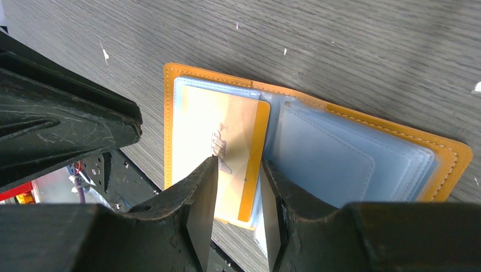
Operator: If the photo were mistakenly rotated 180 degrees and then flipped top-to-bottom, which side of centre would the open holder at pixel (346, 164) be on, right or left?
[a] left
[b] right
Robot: a
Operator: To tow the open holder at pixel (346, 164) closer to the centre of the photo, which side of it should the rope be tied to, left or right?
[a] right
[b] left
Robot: b
